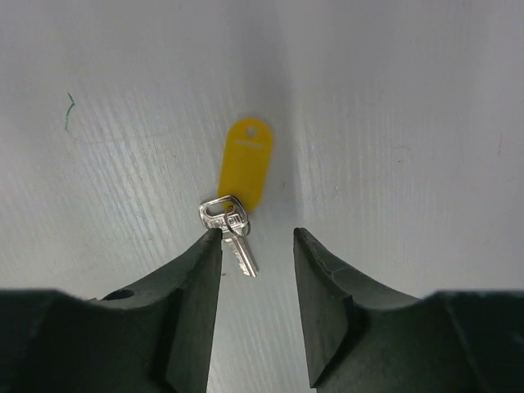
(1) Which is safer from a crop that removes the top part of the photo, the silver key at column 233, row 223 or the yellow tag at column 248, row 142?
Solution: The silver key
(2) If the photo is rotated 90 degrees clockwise, which ends up farther right: the yellow tag at column 248, row 142 or the silver key at column 233, row 223?
Solution: The yellow tag
